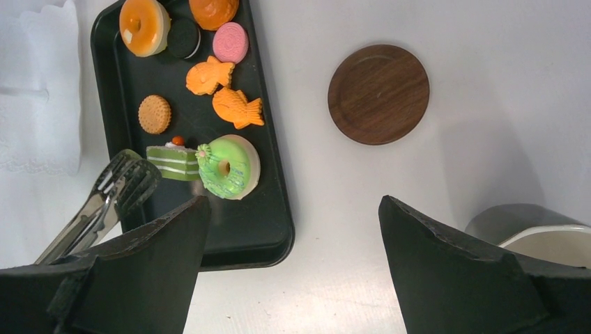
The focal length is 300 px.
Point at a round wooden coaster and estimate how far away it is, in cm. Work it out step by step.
Position in the image: (378, 94)
Endpoints: (327, 94), (429, 94)
Size in the image = 429 - 327 = 102 px
True size ~ 8.9 cm
Distance from the camera = focal length * true size / size in the image = 300 * 8.9 / 102 = 26.2 cm
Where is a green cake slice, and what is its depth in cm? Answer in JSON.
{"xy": [173, 162], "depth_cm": 33.3}
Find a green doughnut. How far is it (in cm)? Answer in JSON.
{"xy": [226, 168], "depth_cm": 31.3}
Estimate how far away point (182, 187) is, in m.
0.370
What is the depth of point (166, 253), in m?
0.098
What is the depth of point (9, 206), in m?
0.533
